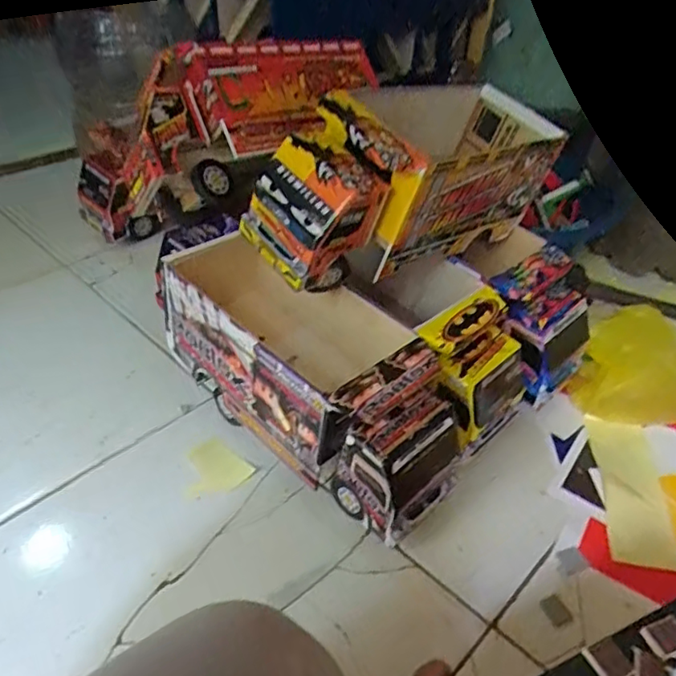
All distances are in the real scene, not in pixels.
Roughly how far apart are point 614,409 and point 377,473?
0.340 meters

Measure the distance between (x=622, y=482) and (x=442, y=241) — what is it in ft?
1.077

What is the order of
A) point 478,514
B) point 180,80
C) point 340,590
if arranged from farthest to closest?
point 180,80
point 478,514
point 340,590

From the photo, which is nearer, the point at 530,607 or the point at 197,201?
the point at 530,607

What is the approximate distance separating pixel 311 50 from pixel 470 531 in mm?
614

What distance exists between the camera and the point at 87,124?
3.089 feet

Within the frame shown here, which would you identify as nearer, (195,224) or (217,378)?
(217,378)

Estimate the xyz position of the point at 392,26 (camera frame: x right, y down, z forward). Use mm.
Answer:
(124, -703, 1328)

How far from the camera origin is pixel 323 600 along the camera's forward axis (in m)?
0.537

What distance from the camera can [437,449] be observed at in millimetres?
540

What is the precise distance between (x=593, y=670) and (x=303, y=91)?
2.170 ft

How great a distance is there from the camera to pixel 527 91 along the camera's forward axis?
1030mm

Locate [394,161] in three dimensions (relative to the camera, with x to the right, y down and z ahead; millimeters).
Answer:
(48, -150, 501)

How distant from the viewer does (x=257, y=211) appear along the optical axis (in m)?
0.567

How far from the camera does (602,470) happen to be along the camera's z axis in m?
0.652

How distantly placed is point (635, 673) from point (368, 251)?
0.400 metres

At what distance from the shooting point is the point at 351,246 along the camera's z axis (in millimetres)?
557

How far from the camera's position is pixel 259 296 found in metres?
0.739

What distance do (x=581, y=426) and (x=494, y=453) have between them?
123mm

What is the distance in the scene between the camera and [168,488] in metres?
0.614

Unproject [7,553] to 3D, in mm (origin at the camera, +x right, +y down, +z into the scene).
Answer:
(-308, 201, 548)

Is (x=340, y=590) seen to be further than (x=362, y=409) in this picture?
Yes

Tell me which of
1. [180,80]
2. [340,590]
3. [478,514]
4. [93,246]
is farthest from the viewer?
[93,246]
